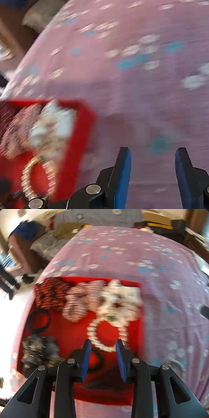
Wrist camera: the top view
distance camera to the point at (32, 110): 27.3cm
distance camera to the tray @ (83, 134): 23.7cm
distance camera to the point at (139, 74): 27.0cm
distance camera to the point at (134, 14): 36.7cm
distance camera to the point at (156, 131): 21.2cm
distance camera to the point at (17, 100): 31.3cm
